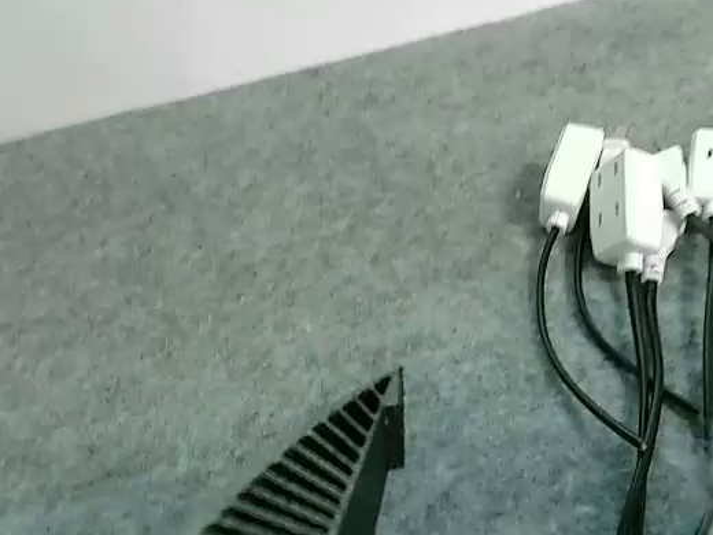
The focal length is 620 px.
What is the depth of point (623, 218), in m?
0.268
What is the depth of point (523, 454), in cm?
23.8
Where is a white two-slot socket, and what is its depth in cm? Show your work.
Position in the image: (625, 205)
Edges: (626, 150), (626, 270)
Span in pixels = 270 - 150 = 120 px
Real span ≈ 5.5 cm
Depth = focal length * real span / span in pixels = 620 * 5.5 / 120 = 28.4 cm
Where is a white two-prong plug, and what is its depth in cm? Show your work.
Position in the image: (580, 143)
Edges: (549, 228), (586, 127)
Span in pixels = sqrt((586 - 549)^2 + (228 - 127)^2) = 108 px
Real span ≈ 5.5 cm
Depth = focal length * real span / span in pixels = 620 * 5.5 / 108 = 31.6 cm
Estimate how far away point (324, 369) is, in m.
0.278
